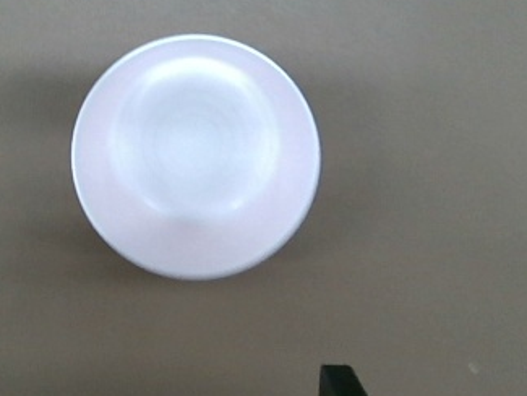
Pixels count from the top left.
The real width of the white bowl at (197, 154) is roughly 12.6 centimetres.
